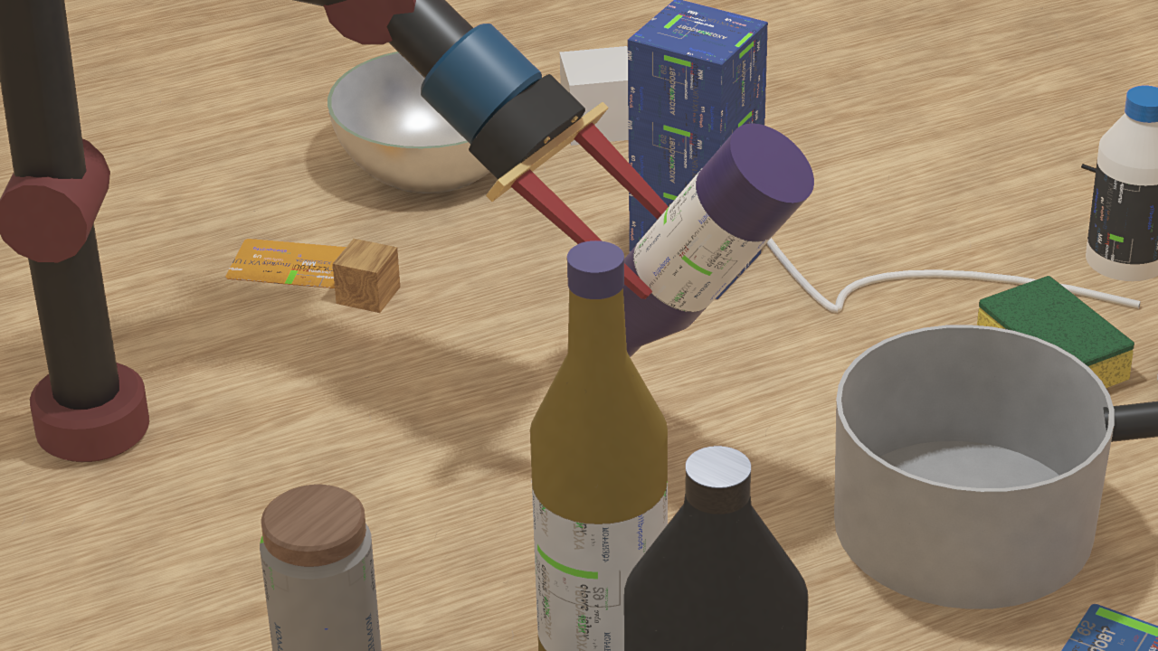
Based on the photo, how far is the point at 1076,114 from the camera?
1971mm

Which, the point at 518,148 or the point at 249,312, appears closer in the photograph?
the point at 518,148

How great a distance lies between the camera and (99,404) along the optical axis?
5.307 ft

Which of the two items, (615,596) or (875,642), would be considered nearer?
(615,596)

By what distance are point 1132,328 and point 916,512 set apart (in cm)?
34.7

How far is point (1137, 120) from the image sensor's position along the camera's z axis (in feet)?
5.634

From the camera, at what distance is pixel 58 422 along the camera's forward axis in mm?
1608

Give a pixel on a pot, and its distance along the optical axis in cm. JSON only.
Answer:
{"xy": [974, 438], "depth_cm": 161.7}

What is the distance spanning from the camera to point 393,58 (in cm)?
193.9

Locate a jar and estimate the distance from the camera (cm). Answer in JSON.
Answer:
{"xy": [319, 571], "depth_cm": 135.3}

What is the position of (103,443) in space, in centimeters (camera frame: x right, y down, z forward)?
(-31.6, 7.8, 161.6)

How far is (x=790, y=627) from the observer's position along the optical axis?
1137 millimetres

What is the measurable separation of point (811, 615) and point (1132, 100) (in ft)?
1.556

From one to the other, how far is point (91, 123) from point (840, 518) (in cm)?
77.8

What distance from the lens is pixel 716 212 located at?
57.77 inches

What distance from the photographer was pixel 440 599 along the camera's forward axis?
1.508 meters

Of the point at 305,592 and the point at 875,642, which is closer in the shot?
the point at 305,592

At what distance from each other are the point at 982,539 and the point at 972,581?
0.035 metres

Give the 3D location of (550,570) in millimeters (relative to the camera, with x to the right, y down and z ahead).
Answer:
(-16, 138, 1368)
